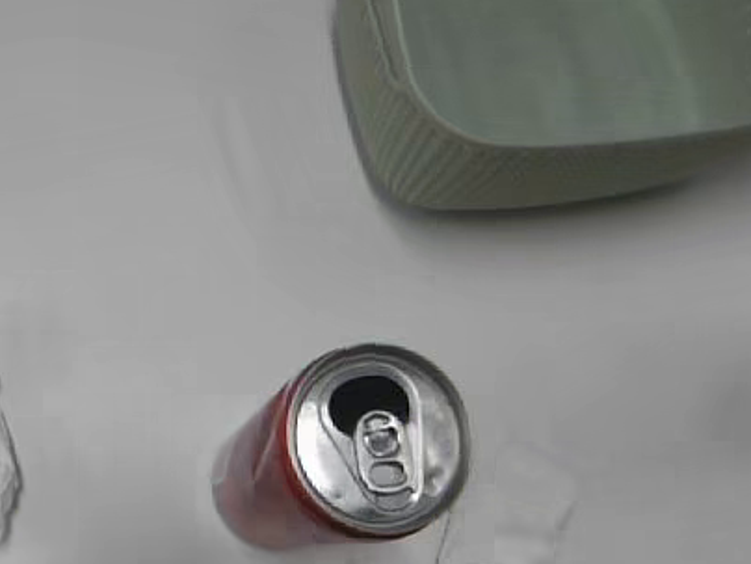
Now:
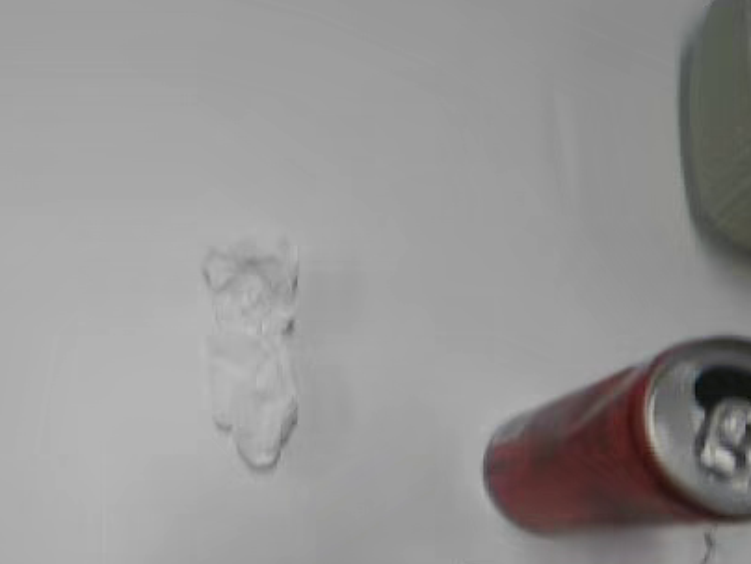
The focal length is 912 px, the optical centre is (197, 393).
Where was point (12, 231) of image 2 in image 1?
out of view
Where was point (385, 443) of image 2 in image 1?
[118, 487]
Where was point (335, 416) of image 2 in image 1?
[60, 470]
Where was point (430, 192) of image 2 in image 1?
[112, 214]
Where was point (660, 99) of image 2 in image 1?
[320, 74]
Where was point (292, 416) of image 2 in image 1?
[13, 483]
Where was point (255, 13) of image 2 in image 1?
out of view
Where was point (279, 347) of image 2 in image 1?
out of view
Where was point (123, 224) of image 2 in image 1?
out of view
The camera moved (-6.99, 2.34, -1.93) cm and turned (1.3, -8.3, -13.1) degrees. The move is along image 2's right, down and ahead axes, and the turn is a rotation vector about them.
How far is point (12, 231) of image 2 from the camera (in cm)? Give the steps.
In image 1: out of view, so can't triangulate
Depth ≈ 42.2 cm
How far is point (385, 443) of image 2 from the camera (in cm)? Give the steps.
In image 1: (118, 487)
Lens distortion: small
Corrected for the turn = (118, 487) rotated by (-1.3, 8.3, 13.1) degrees = (228, 502)
Disparity in x = 228 - 385 = -157 px
Pixels from centre = 228 - 197 = 31 px
Depth = (focal length × move right - pixels from centre × move ahead) / disparity = (912 × (-6.99) - 31 × (-1.93)) / (-157) = (-6374.88 - (-59.83)) / (-157) = -6315.05 / (-157) = 40.2 cm
